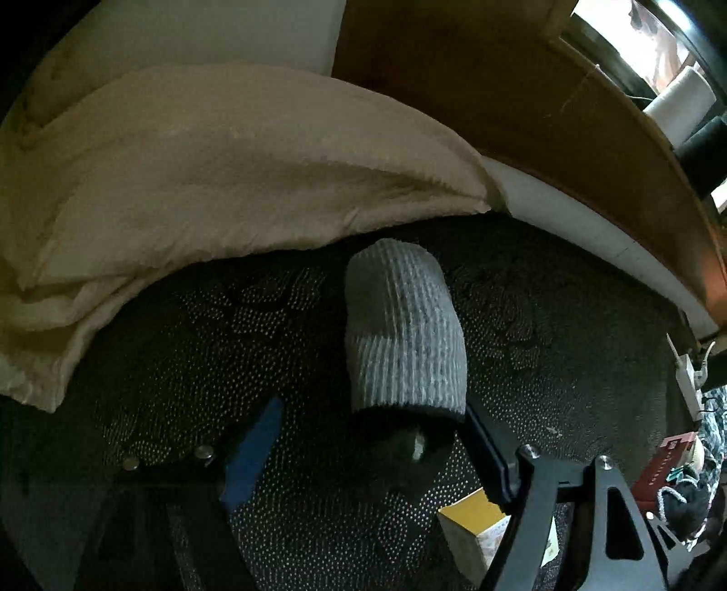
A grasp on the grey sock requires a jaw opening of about 5 cm.
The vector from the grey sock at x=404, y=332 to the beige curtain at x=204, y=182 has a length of 11 cm.
